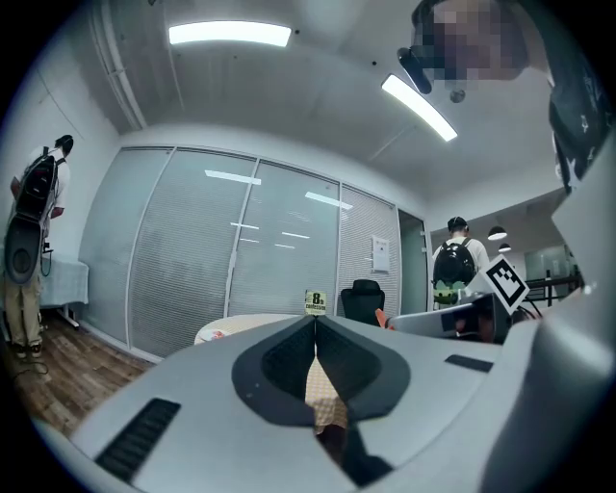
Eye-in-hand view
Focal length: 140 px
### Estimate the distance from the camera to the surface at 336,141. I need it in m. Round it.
2.0

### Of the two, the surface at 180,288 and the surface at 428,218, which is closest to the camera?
surface at 180,288

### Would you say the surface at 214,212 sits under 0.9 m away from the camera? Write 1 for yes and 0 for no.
0

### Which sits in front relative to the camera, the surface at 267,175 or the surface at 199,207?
surface at 199,207

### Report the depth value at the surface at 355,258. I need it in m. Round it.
1.7

